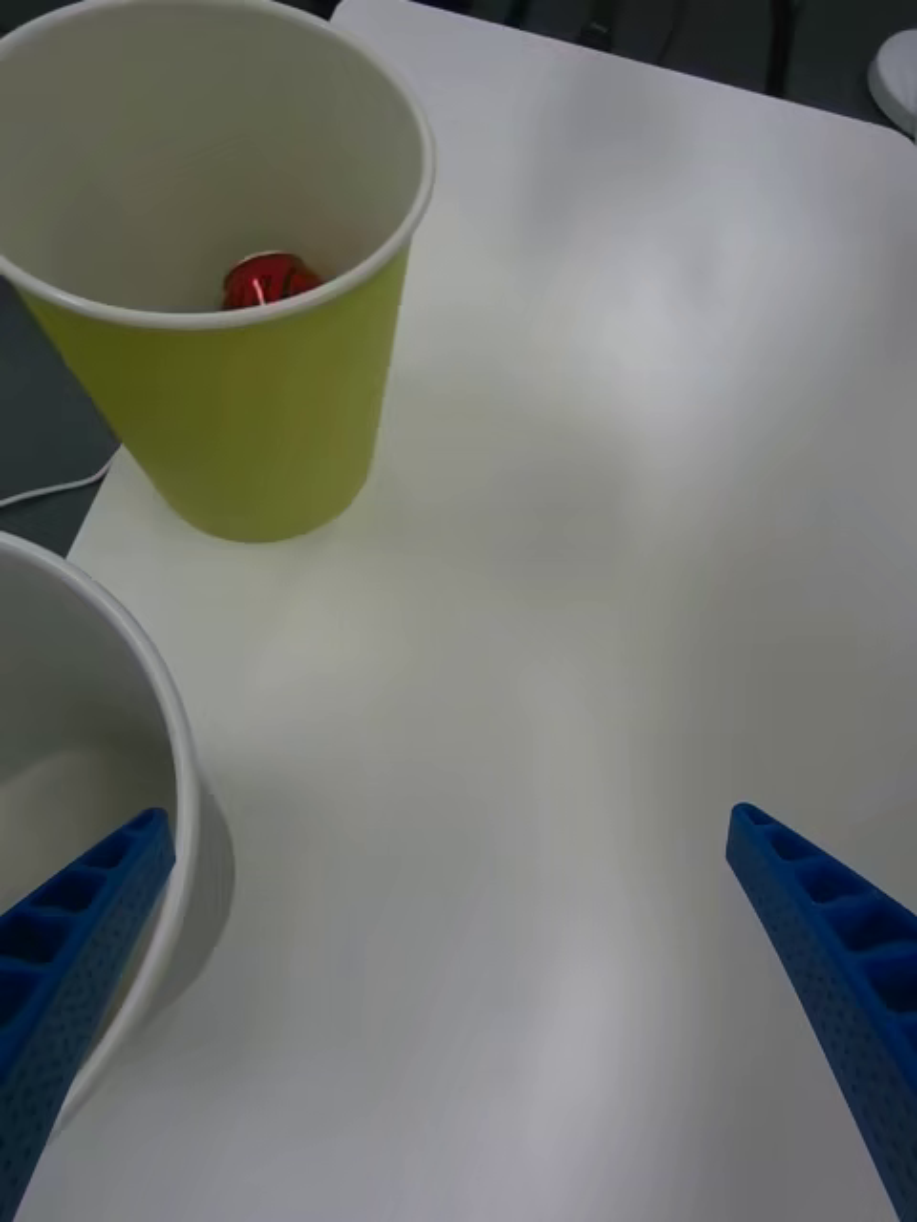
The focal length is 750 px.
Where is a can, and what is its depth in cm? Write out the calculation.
Pixel: (268, 283)
Edges: (224, 286), (309, 271)
Span in pixels = sqrt((309 - 224)^2 + (286 - 271)^2) = 86 px
Real span ≈ 5.3 cm
Distance = focal length * real span / span in pixels = 750 * 5.3 / 86 = 46.2 cm
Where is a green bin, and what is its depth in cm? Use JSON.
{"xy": [268, 421], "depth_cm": 36.8}
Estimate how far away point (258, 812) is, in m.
0.441
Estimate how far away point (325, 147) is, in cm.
41.4
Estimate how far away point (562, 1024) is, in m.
0.416
